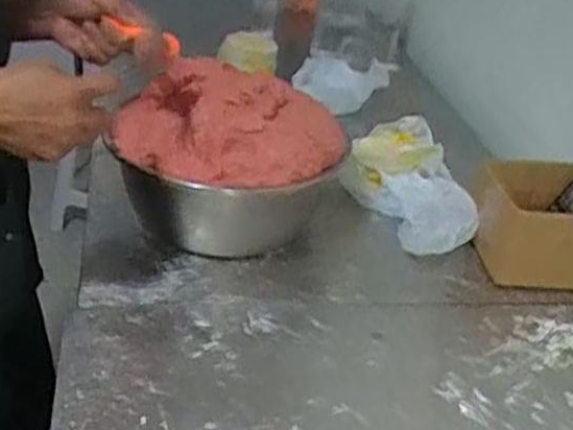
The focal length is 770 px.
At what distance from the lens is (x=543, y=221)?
85.6cm

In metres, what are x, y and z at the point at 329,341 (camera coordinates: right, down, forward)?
(0.042, 0.124, 0.757)

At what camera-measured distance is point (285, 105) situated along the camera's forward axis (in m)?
0.794

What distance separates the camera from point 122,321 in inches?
29.25

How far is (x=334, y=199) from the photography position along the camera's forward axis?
0.934 metres

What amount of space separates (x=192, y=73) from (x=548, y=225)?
0.420 metres

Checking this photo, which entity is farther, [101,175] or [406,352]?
[101,175]

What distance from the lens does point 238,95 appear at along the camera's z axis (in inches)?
30.29

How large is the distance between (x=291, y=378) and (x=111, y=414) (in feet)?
0.543

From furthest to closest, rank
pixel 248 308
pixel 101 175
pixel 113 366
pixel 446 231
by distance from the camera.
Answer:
pixel 101 175
pixel 446 231
pixel 248 308
pixel 113 366

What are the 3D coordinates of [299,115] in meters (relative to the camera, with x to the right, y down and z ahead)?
(0.012, -0.100, 0.776)

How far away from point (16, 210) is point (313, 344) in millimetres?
314

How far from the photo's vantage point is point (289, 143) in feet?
2.556

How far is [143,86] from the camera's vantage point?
0.765 meters

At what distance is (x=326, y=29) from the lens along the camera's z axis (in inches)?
49.46

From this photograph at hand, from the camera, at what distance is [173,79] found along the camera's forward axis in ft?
2.619

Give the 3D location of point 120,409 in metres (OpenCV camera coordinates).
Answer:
(-0.144, 0.169, 0.661)

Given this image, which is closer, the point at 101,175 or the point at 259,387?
the point at 259,387

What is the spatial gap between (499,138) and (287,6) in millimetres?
512

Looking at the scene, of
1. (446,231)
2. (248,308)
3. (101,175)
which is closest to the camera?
(248,308)

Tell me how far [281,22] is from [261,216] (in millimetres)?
713

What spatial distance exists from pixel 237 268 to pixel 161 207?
0.106 metres
